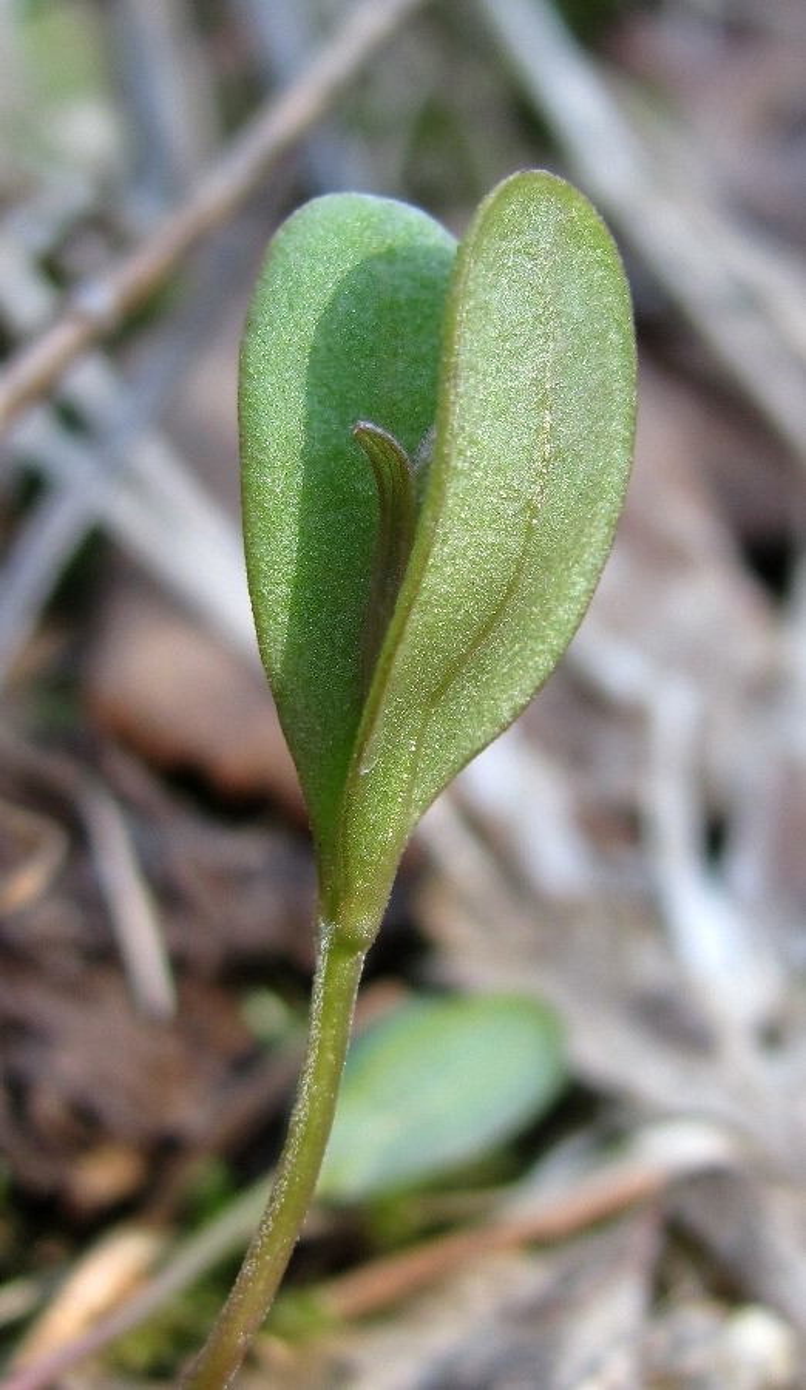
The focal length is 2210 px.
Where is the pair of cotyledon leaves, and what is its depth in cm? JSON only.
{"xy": [457, 505], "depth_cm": 4.0}
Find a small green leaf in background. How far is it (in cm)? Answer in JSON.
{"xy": [440, 1091], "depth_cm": 6.0}
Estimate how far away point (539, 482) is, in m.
0.042
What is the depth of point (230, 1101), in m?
0.062
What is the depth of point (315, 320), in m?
0.044
